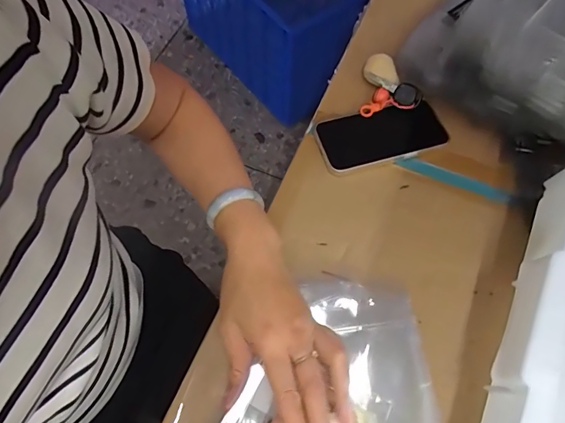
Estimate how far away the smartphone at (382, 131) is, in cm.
47.8
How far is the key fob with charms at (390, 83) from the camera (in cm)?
49.3
